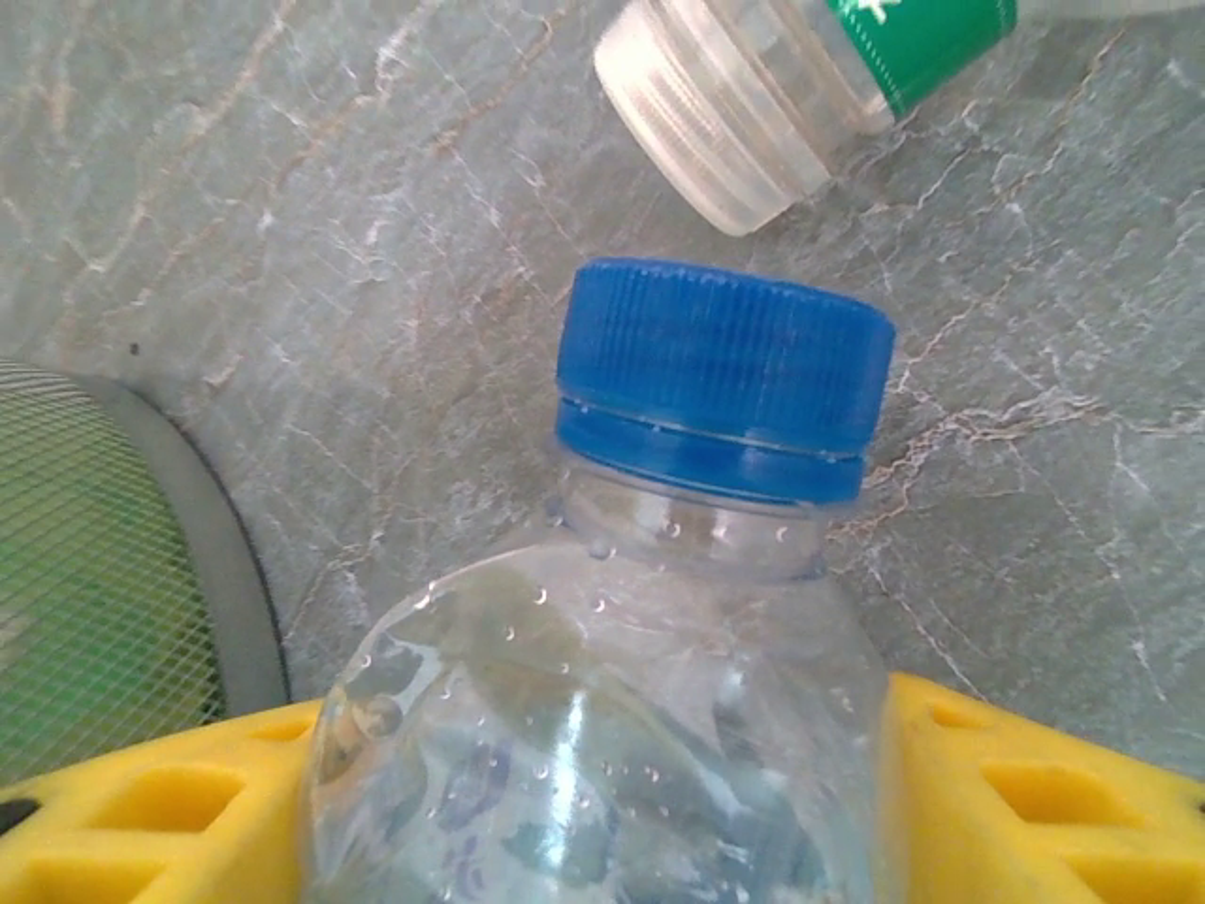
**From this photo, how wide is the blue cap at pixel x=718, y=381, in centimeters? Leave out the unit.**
2.0

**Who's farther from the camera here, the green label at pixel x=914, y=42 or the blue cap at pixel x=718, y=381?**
green label

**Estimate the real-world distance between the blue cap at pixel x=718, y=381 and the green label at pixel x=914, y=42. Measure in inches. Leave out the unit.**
2.4

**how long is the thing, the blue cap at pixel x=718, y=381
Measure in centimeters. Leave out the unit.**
3.4

